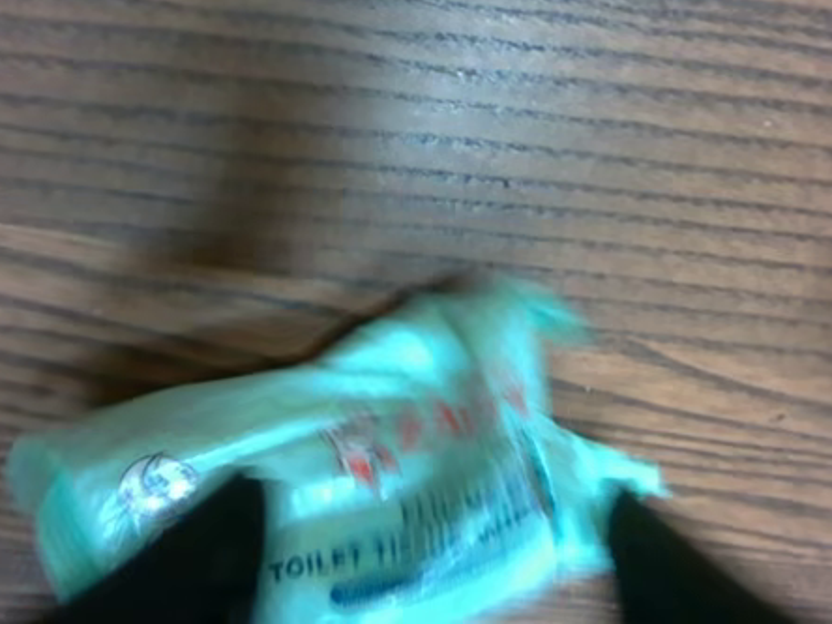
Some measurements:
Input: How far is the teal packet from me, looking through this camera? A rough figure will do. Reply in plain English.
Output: The teal packet sits about 12 cm away.
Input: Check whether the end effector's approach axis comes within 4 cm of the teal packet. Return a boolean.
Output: true
